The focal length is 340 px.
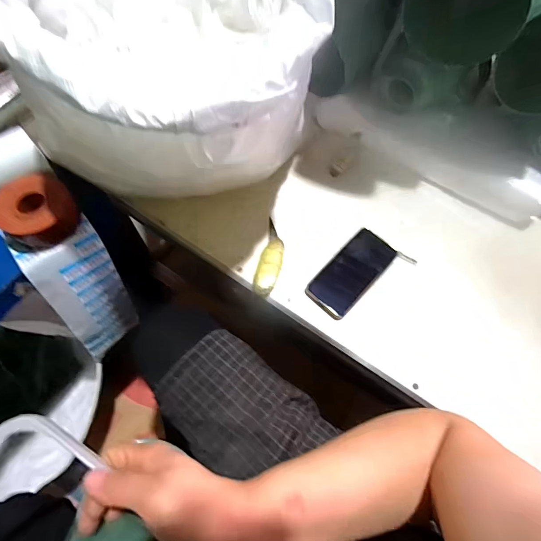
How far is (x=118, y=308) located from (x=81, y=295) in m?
0.09

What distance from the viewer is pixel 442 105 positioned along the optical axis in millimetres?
605

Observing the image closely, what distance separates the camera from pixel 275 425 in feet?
1.49

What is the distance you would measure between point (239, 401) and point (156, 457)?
18.8 centimetres

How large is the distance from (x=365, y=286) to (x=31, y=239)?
20.24 inches

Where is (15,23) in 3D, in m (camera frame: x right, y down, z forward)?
(-0.225, -0.218, 0.295)

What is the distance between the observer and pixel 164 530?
23.4 centimetres

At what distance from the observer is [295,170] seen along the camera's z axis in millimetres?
672

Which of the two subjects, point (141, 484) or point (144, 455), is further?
point (144, 455)

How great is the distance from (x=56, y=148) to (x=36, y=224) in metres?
0.11

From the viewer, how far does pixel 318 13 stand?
35.1cm

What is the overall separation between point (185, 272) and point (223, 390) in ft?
2.23

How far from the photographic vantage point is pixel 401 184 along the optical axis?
67.4 cm

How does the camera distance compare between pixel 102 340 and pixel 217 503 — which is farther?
pixel 102 340

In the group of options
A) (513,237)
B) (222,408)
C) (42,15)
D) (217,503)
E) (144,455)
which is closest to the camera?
(217,503)

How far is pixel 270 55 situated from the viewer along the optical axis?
322mm

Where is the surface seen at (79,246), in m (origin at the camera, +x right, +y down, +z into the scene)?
(-0.289, -0.037, 0.518)

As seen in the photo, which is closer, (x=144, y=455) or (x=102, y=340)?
(x=144, y=455)

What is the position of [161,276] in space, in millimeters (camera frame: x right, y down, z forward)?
(-333, 16, 1052)

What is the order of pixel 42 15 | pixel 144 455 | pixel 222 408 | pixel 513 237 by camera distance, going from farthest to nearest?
pixel 513 237 → pixel 222 408 → pixel 42 15 → pixel 144 455

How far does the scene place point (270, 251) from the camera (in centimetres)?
57.0

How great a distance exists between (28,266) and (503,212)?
79.2 cm

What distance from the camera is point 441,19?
56.8cm
